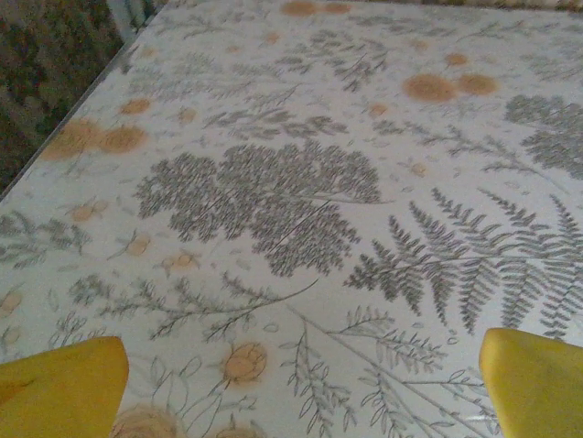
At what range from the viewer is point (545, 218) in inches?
8.23

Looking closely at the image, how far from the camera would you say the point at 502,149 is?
0.244 meters

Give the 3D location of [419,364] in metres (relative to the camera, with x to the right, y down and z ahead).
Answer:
(0.059, 0.067, 0.163)

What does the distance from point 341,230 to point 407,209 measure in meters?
0.044

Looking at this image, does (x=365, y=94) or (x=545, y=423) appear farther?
(x=365, y=94)

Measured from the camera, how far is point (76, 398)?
0.248ft

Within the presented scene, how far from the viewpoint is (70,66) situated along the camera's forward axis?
1.179ft

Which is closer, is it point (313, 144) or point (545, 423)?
point (545, 423)

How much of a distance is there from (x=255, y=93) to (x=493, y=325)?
23.3cm

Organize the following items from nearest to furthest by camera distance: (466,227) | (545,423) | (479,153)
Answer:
(545,423) → (466,227) → (479,153)

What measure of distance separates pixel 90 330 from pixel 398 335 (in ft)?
0.500

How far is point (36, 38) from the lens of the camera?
0.322m

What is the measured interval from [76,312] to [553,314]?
0.242 meters

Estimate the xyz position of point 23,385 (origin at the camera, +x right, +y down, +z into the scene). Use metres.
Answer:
(-0.054, 0.033, 0.071)

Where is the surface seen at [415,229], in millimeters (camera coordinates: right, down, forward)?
(72, 6, 207)

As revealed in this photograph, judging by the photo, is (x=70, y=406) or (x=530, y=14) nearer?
(x=70, y=406)

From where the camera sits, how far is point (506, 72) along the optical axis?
0.300 metres

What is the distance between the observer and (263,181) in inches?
9.19

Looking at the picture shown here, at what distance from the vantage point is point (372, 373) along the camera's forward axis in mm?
161

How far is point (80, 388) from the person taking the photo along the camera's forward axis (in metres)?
0.077

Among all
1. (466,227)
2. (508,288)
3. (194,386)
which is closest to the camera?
(194,386)

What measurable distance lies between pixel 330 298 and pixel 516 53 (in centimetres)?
29.7

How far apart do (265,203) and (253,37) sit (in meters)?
0.211
